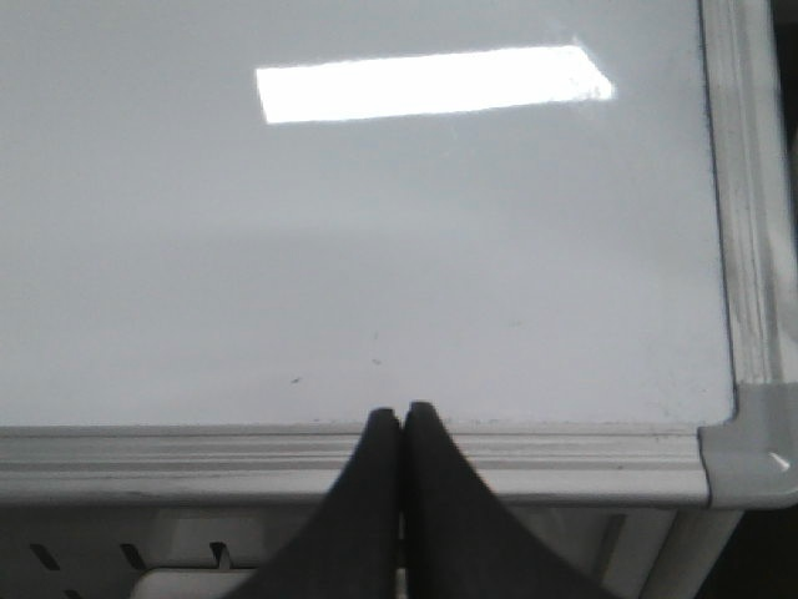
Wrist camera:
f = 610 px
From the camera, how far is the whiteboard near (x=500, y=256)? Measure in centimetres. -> 20.3 cm.
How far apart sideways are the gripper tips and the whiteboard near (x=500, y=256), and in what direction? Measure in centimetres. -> 3.3 cm right.
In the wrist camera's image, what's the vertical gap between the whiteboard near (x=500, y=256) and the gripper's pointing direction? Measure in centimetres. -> 0.9 cm up.
